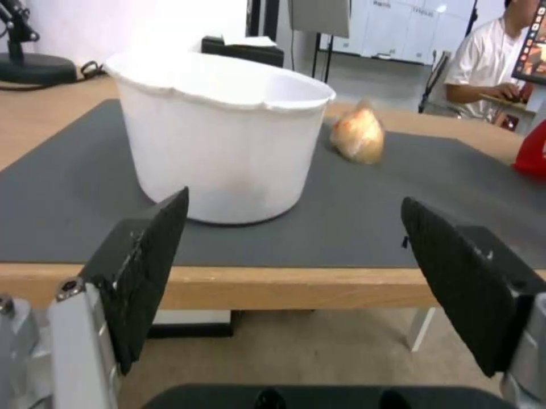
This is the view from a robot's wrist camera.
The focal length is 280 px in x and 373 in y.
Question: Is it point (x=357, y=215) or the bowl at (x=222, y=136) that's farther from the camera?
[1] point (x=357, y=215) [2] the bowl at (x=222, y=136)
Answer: [1]

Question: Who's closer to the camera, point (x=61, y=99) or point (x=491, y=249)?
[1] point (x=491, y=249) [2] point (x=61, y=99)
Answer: [1]

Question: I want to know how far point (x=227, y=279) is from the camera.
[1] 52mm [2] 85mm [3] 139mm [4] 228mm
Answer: [4]

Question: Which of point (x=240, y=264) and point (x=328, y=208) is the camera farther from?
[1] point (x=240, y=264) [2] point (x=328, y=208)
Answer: [2]

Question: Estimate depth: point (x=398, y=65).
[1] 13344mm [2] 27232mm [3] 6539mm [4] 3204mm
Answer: [4]

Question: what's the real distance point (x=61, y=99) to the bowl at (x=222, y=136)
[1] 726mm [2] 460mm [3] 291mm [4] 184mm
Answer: [2]

